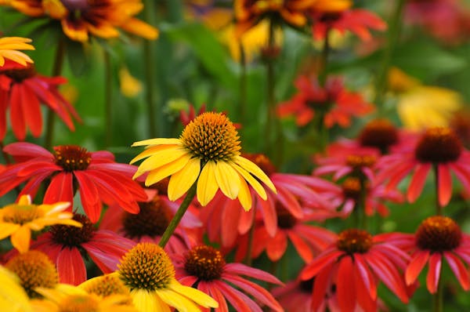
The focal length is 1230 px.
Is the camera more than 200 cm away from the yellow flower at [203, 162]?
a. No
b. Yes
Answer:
a.
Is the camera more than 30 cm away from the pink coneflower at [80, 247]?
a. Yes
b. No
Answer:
a.
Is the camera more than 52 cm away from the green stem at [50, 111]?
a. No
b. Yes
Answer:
b.
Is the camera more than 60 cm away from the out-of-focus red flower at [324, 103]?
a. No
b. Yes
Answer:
b.
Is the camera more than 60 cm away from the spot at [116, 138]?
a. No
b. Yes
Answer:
b.
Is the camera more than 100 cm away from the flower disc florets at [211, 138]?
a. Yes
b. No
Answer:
b.
